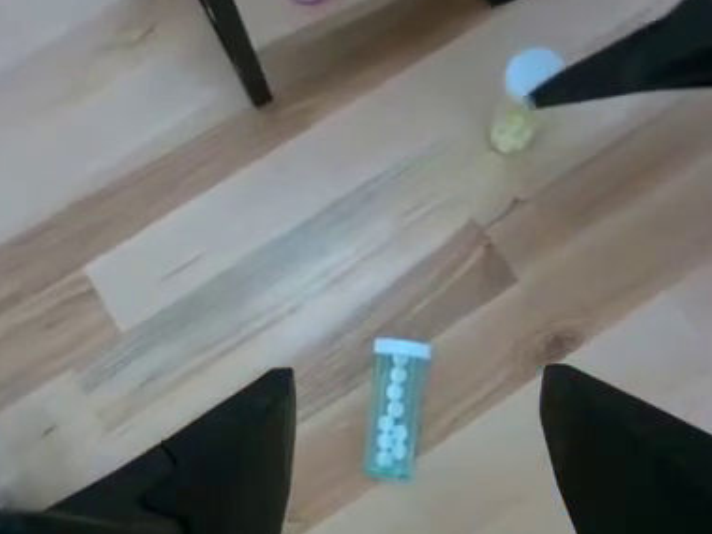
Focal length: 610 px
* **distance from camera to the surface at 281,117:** 34 cm
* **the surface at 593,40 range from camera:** 34 cm
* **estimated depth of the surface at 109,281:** 32 cm
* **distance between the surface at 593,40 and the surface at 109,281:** 30 cm
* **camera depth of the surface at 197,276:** 32 cm
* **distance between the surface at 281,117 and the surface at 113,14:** 12 cm
